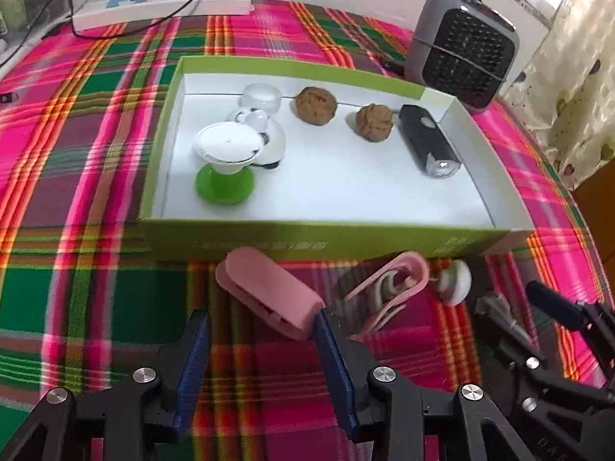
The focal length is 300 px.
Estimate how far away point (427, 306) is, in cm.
14.8
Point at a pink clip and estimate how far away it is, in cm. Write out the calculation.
Location: (270, 293)
Edges: (254, 313), (286, 270)
Size in the image = sqrt((286 - 254)^2 + (313 - 270)^2) = 54 px
Real size ≈ 2.2 cm
Distance = focal length * real size / size in the image = 300 * 2.2 / 54 = 12.2 cm
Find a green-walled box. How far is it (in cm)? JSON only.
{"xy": [312, 242], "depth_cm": 13.3}
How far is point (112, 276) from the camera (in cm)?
13.6
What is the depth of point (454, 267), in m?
0.139
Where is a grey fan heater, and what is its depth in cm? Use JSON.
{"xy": [462, 48], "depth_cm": 20.7}
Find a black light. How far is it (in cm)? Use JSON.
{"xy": [429, 140], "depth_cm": 19.0}
